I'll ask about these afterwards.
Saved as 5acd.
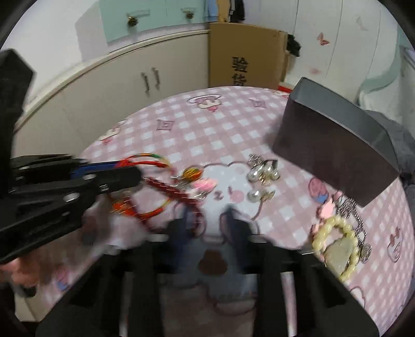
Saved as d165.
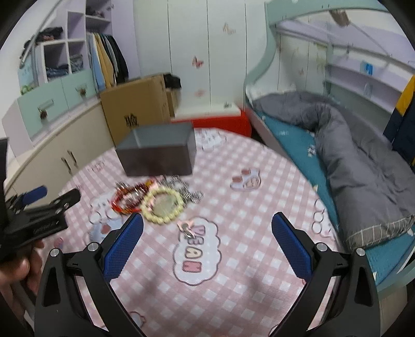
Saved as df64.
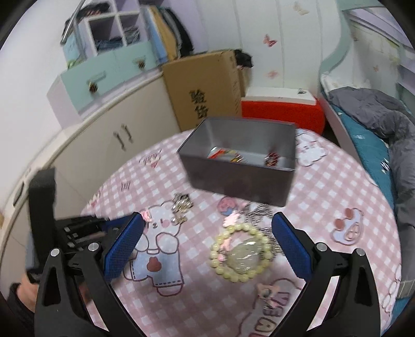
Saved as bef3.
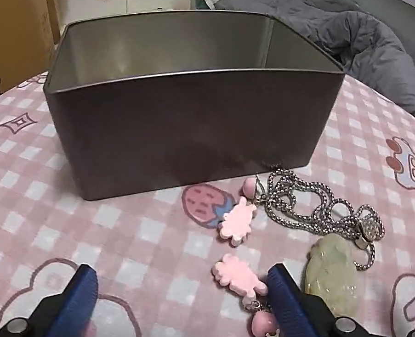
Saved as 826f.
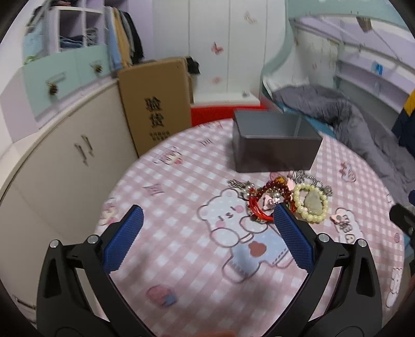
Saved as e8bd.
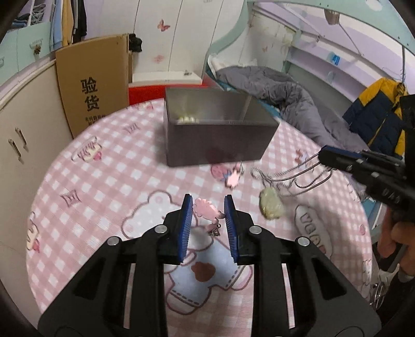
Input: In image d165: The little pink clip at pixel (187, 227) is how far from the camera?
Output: 20.7 cm
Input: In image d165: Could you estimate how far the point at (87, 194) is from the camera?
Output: 26.9 cm
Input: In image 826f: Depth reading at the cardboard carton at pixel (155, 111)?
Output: 99.7 cm
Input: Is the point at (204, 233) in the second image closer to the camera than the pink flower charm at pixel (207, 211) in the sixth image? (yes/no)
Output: No
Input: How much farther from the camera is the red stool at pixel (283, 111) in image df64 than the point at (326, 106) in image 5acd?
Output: 107.4 cm
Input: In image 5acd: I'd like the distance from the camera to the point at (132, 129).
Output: 19.2 cm
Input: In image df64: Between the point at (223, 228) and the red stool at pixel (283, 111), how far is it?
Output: 130.6 cm
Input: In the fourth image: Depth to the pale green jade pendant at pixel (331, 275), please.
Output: 11.8 cm
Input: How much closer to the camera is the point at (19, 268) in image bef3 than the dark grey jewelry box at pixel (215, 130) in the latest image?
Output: 6.3 cm
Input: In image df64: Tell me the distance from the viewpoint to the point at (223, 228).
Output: 18.6 cm
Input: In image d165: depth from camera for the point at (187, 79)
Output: 150.4 cm
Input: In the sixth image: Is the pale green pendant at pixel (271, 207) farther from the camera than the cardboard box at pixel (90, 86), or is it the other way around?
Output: The cardboard box
